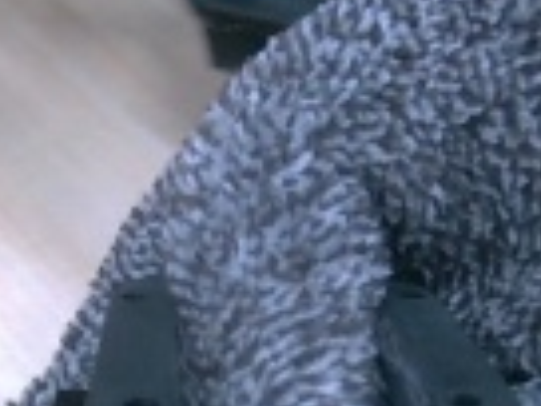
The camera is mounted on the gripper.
Input: Tell me the distance from the viewpoint to the surface at (240, 204).
Output: Depth: 3.7 inches.
Input: With the surface at (161, 292) as zero, what's the depth of the surface at (65, 177)?
Output: Close to 2.4 inches.
Input: depth of the surface at (324, 1)
Output: It's about 4.2 inches away.
Input: Estimate the camera's range to the surface at (300, 89).
Output: About 3.8 inches.
Input: Estimate depth: the surface at (463, 53).
Output: About 3.7 inches.
Input: How much distance separates the camera from the surface at (471, 5)?
Output: 3.7 inches from the camera.
